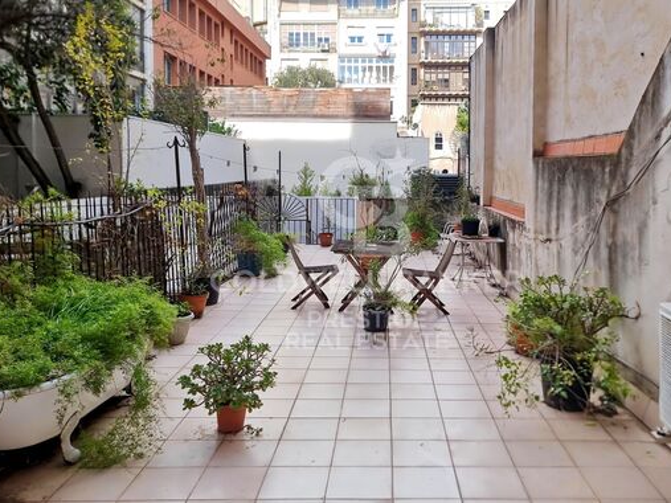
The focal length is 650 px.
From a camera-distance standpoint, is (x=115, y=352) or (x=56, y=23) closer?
(x=115, y=352)

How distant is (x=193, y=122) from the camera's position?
7857 mm

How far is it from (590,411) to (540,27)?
14.4ft

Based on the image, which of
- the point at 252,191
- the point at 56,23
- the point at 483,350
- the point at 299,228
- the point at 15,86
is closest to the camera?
the point at 483,350

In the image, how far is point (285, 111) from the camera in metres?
19.0

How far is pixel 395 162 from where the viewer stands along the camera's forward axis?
59.7ft

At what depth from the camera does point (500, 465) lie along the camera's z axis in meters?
3.22

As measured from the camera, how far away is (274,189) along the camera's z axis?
14874 mm

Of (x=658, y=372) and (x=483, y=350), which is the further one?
(x=483, y=350)

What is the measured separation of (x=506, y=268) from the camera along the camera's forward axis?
325 inches

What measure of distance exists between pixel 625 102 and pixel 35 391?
13.9 ft

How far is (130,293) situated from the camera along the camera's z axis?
4.03 metres

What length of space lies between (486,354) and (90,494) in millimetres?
3144

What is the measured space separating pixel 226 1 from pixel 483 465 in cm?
2561

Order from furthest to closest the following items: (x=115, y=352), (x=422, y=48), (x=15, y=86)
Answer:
(x=422, y=48) → (x=15, y=86) → (x=115, y=352)

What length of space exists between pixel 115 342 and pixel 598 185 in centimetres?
335

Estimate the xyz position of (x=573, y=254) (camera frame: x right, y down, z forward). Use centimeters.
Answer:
(194, 3, 519)

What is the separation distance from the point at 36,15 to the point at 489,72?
20.1ft

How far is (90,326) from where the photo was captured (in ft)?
11.2

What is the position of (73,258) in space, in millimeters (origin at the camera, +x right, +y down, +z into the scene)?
(-1737, 48, 4413)

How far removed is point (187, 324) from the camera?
5.77 m

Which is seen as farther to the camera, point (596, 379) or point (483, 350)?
point (483, 350)

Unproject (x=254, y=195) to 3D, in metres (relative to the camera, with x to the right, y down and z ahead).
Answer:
(-1.46, -1.02, 11.88)
